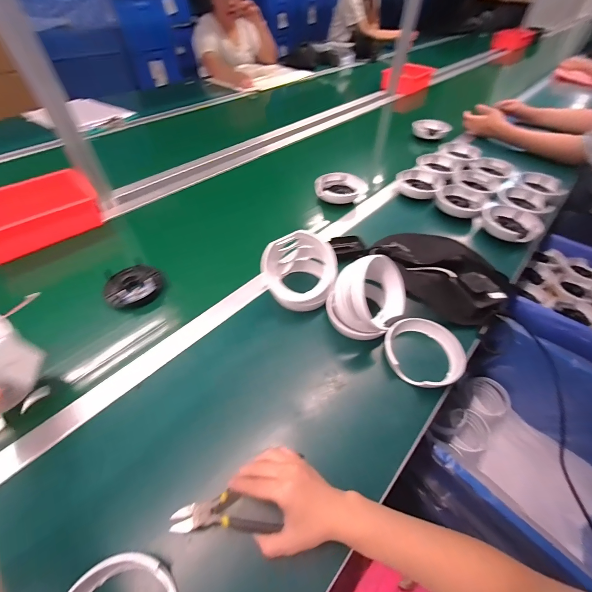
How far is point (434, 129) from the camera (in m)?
1.029
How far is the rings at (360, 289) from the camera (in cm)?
47.4
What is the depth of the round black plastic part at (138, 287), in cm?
55.7
